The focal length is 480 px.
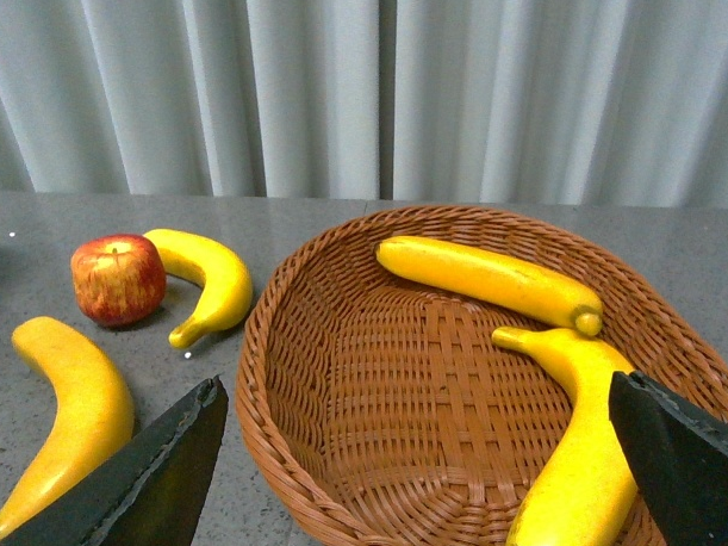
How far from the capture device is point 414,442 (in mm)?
267

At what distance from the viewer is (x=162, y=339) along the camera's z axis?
36.5 centimetres

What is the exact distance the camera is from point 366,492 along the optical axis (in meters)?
0.238

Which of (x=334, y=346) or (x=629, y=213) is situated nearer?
(x=334, y=346)

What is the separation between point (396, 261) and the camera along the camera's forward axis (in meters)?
0.385

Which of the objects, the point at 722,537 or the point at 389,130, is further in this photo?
the point at 389,130

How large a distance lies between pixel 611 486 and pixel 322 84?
0.537 m

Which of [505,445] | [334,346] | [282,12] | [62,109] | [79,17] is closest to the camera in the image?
[505,445]

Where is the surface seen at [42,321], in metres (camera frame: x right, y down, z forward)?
(-0.230, 0.034, 0.336)

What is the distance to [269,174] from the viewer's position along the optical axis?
633 mm

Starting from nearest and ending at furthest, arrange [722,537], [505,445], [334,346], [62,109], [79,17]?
[722,537] < [505,445] < [334,346] < [79,17] < [62,109]

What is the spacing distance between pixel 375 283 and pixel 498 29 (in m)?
0.349

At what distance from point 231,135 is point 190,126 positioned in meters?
0.067

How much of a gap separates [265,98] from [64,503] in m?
0.577

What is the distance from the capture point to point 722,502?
0.068 metres

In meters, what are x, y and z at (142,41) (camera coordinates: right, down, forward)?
(-0.265, -0.278, 0.568)

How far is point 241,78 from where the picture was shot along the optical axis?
59.7 cm

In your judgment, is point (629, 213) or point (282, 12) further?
point (629, 213)

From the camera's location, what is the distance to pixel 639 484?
0.282ft

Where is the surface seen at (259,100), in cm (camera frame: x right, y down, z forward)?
(-12.9, -21.2, 58.6)

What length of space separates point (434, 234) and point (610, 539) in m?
0.269

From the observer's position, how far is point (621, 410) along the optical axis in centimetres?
9.1

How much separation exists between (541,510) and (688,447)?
5.14 inches
